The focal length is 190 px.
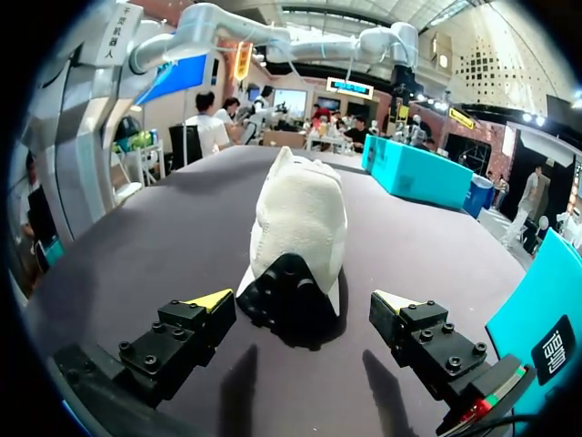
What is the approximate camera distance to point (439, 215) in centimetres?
41.4

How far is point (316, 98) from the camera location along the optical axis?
5734 mm

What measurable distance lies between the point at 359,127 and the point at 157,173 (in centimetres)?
299.6

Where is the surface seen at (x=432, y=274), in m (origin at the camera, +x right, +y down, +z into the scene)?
(0.178, 0.070, 0.215)

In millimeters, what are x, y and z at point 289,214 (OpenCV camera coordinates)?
(-8, -5, 103)

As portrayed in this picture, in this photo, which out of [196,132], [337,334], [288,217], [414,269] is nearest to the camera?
[288,217]

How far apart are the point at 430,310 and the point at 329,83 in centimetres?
729.9

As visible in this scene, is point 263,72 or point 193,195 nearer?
point 193,195

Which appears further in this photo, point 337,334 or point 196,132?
point 196,132

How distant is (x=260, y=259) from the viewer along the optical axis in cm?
11.4

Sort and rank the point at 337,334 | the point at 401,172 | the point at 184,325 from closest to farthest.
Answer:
the point at 184,325 < the point at 337,334 < the point at 401,172

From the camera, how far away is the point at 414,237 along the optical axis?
298 millimetres

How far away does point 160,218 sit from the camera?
25.4 cm

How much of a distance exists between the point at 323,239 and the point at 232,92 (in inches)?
202.22

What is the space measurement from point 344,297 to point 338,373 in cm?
8.1

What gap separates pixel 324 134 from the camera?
8.392 feet

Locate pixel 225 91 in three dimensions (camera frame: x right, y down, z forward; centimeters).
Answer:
(-196.2, -329.8, 364.4)

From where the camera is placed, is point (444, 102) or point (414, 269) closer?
point (414, 269)

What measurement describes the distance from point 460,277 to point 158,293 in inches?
15.21

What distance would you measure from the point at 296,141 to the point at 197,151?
1589 millimetres

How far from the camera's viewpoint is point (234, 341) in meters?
0.12

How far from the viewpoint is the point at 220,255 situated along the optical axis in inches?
8.23

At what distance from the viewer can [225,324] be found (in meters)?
0.10
